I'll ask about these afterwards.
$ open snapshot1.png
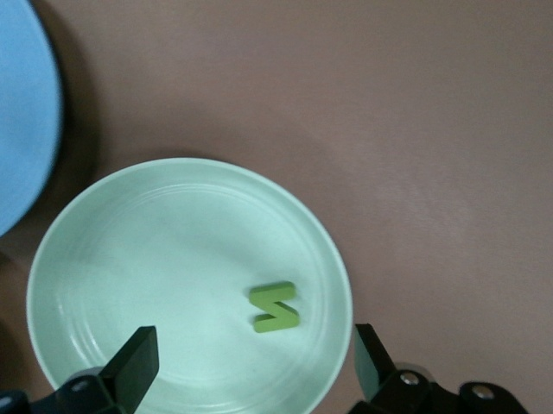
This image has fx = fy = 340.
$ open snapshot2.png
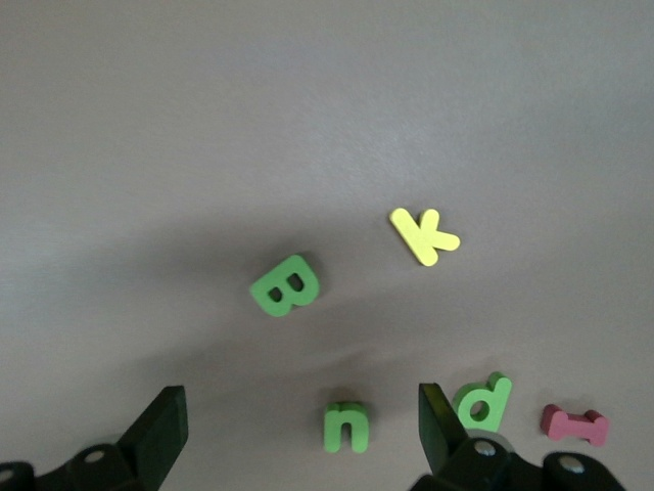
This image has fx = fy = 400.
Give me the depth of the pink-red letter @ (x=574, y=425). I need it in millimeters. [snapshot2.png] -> 211 mm
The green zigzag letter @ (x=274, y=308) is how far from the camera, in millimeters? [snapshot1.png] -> 219 mm
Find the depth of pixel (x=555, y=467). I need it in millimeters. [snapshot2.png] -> 95 mm
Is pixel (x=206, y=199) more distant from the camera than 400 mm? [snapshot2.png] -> nope
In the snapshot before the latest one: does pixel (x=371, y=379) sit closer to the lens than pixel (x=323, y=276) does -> yep
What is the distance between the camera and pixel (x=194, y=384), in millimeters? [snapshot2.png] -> 208 mm
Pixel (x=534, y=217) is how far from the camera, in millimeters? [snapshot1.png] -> 231 mm
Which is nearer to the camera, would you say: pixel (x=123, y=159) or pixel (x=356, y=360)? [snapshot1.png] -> pixel (x=356, y=360)
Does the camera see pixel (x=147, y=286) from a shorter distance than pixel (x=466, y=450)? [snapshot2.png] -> nope
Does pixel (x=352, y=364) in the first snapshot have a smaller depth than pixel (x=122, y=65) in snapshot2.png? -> nope
